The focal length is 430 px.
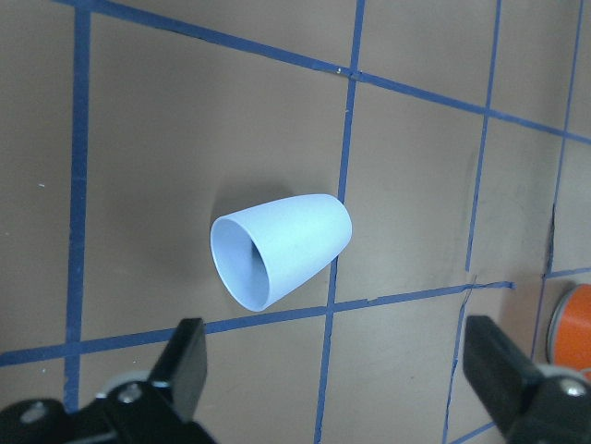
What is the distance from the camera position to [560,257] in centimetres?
76.8

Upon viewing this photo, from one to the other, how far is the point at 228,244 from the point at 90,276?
107mm

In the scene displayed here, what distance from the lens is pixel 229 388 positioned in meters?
0.39

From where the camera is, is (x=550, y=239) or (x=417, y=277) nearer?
(x=417, y=277)

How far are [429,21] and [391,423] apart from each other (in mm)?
482

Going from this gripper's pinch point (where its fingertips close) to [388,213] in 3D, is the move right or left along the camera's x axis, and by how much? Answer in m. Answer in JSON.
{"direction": "right", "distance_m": 0.085}

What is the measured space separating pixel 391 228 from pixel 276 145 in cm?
17.9

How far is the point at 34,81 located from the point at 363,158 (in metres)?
0.30

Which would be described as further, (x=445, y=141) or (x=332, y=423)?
(x=445, y=141)

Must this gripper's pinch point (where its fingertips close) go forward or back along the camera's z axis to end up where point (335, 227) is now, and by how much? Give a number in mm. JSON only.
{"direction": "forward", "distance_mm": 202}

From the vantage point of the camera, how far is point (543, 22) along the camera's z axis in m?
0.63

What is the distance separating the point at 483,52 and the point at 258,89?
340 millimetres

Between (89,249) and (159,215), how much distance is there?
5.5 centimetres

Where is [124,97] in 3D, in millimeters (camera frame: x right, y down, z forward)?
(-128, -88, 310)

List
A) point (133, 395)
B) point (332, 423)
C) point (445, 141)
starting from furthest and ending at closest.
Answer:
point (445, 141) > point (332, 423) > point (133, 395)

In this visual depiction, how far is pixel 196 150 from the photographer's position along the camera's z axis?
1.136ft

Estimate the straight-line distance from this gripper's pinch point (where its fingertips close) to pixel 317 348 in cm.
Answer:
30.7

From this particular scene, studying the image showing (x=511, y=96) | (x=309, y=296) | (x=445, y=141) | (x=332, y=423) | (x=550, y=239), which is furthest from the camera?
(x=550, y=239)

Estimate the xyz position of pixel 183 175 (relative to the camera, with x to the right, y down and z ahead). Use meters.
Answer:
(-0.095, -0.036, 0.343)

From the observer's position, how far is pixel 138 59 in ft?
1.02

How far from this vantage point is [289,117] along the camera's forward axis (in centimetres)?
39.4

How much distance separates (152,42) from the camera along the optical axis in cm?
31.6

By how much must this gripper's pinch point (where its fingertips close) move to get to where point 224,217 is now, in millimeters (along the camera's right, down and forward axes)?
(-71, -41, 170)

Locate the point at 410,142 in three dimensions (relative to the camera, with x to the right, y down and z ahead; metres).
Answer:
(0.123, -0.089, 0.493)

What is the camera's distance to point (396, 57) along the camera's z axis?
1.521 feet

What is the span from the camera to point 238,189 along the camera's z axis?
0.37 meters

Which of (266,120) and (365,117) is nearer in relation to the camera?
(266,120)
